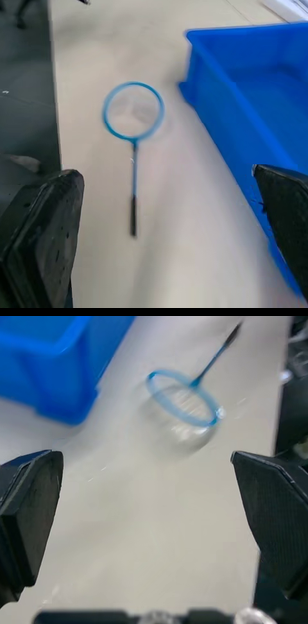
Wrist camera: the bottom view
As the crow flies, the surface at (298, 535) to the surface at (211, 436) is 18.1 cm.
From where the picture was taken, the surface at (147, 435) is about 23.8 cm away.
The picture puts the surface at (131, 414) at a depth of 24.6 cm.
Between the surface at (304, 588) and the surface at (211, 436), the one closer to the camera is the surface at (304, 588).
